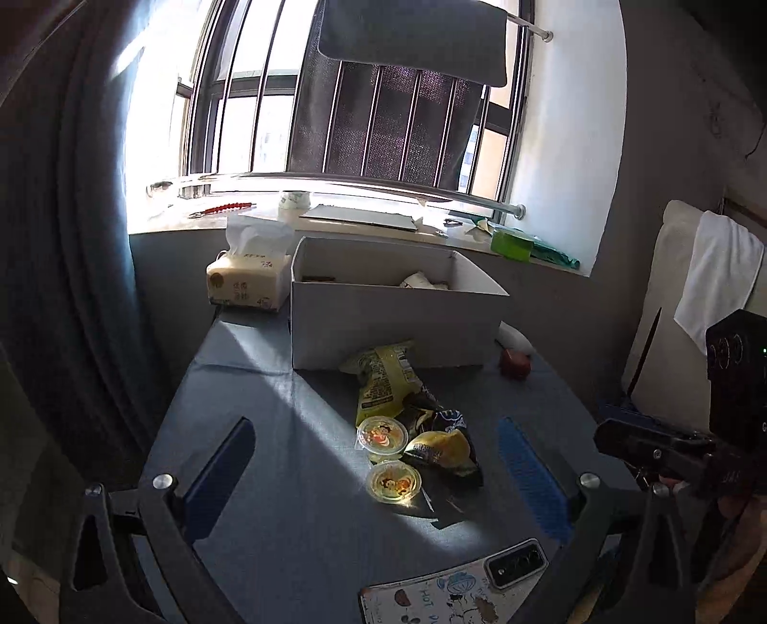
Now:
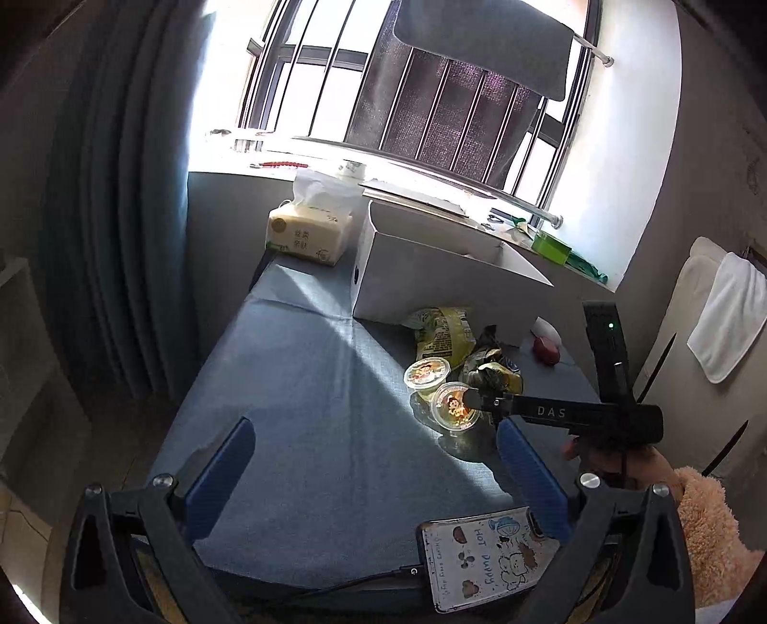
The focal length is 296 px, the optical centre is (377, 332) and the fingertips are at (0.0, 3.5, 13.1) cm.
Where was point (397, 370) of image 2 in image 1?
[339, 424]
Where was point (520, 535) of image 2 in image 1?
[477, 590]
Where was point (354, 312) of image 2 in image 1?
[294, 364]
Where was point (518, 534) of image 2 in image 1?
[474, 589]
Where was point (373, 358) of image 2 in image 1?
[313, 414]
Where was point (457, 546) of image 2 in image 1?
[399, 610]
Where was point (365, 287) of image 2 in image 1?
[296, 340]
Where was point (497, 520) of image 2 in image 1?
[448, 577]
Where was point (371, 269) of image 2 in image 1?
[299, 321]
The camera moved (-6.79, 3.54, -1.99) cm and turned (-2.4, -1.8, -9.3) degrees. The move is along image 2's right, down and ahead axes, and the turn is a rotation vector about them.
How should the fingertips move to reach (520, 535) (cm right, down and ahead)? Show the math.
In image 1: (477, 590)
Lens distortion: too large to triangulate
Depth ≈ 17.7 cm
Right of the camera ≈ 11.6 cm
Down from the camera ≈ 16.6 cm
From the fingertips = (right, down, depth) - fingertips = (11.6, 16.6, 17.7) - (0.0, 3.5, 13.1) = (11.6, 13.1, 4.6) cm
Between the fingers? no
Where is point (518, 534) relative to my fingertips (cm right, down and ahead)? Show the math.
In image 1: (474, 589)
Lens distortion: too large to triangulate
Depth ≈ 17.8 cm
Right of the camera ≈ 11.5 cm
Down from the camera ≈ 16.4 cm
From the fingertips = (right, down, depth) - fingertips = (11.5, 16.4, 17.8) - (0.0, 3.5, 13.1) = (11.5, 12.9, 4.7) cm
Between the fingers? no
